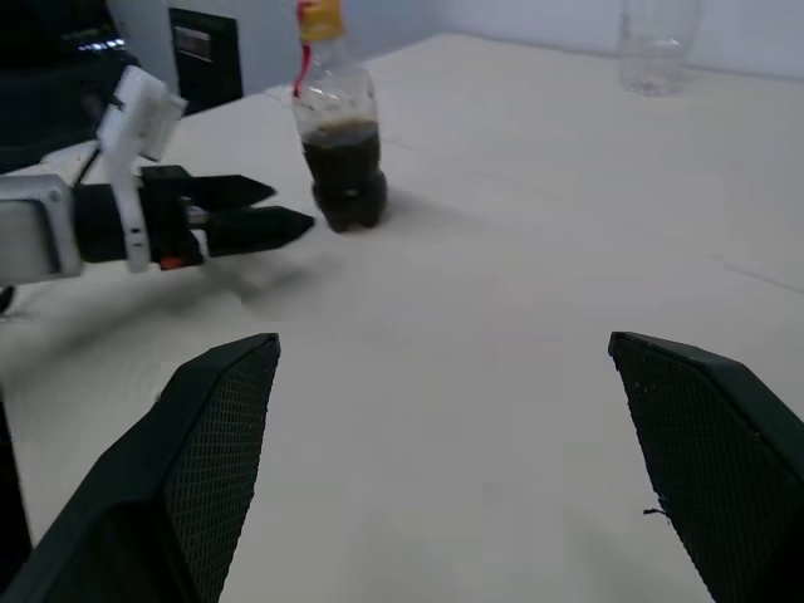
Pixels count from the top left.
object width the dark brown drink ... 4.9 centimetres
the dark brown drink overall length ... 7.4 centimetres
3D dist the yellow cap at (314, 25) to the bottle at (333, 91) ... 4.0 centimetres
